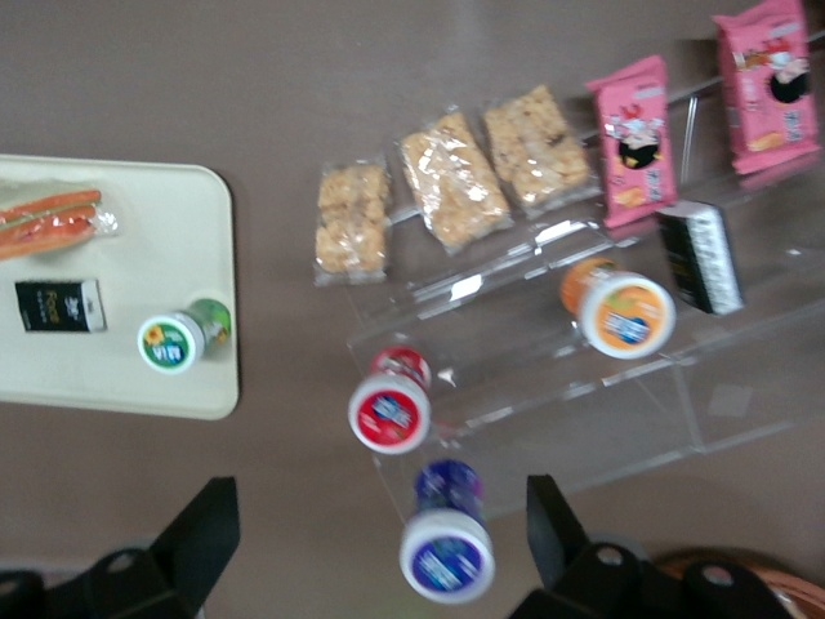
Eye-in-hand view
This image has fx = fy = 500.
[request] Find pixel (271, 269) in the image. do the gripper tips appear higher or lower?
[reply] lower
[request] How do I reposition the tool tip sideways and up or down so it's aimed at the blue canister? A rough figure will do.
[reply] 0.03 m right, 0.12 m down
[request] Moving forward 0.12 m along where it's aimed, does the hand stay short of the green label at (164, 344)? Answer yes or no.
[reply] yes
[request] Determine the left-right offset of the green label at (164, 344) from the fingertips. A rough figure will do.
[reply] 0.22 m left
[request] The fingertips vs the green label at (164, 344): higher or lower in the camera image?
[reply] lower
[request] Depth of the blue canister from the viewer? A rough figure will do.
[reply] about 0.30 m
